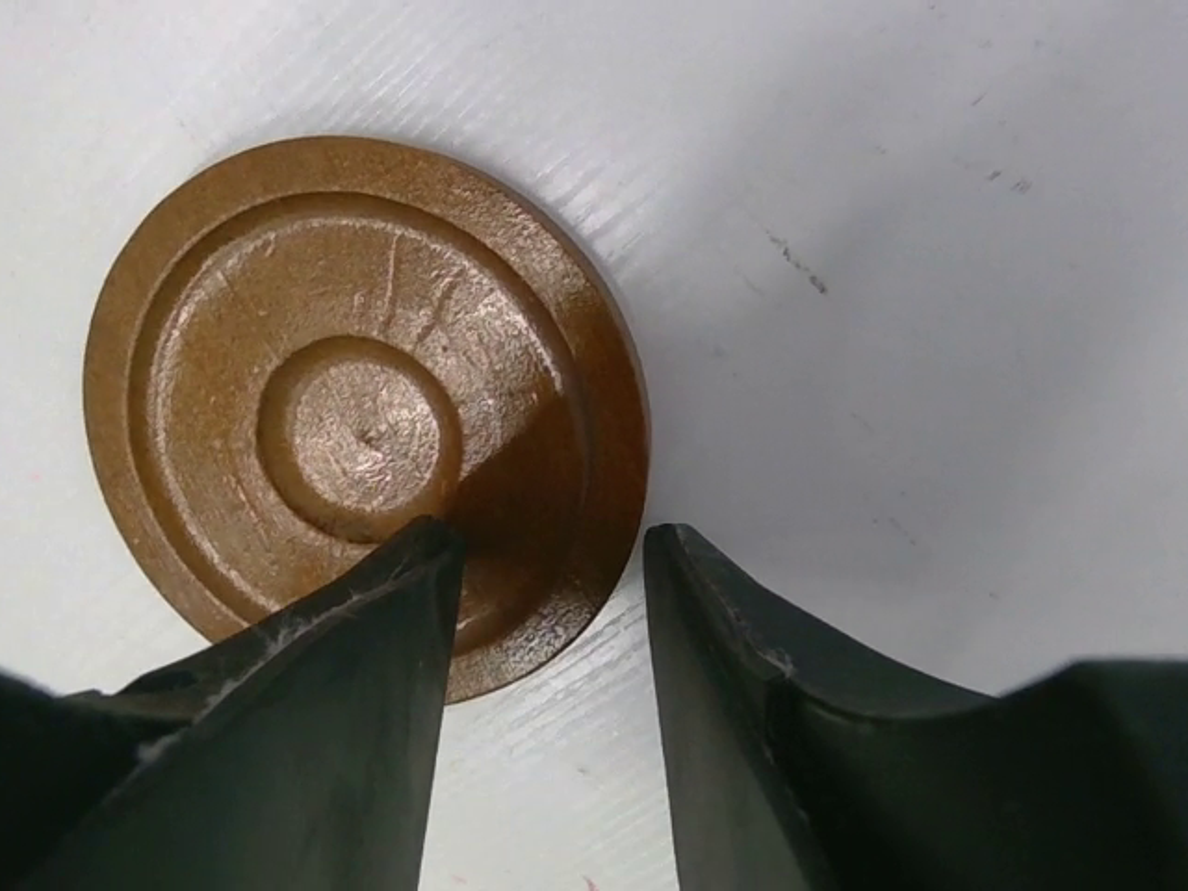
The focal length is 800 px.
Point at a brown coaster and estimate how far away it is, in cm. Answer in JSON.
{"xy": [359, 362], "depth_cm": 14.4}
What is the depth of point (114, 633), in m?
0.179
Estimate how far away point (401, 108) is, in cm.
14.1
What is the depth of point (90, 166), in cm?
15.3
